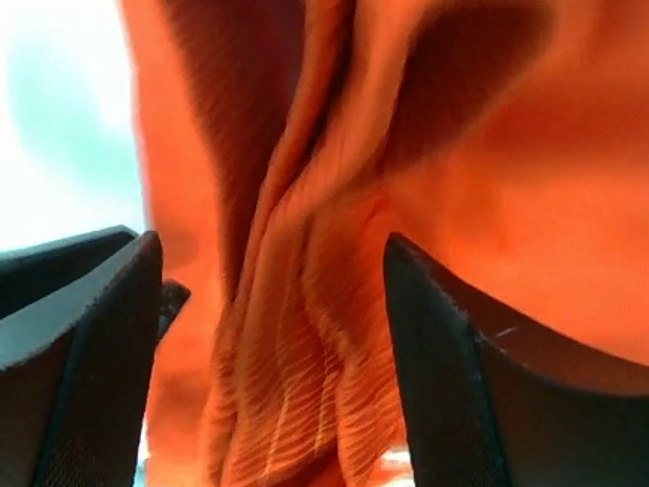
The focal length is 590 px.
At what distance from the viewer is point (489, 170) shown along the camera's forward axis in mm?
160

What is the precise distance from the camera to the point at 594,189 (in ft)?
0.512

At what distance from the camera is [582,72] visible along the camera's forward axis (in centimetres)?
14.3

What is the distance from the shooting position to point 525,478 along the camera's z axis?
0.075m

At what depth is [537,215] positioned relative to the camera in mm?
163
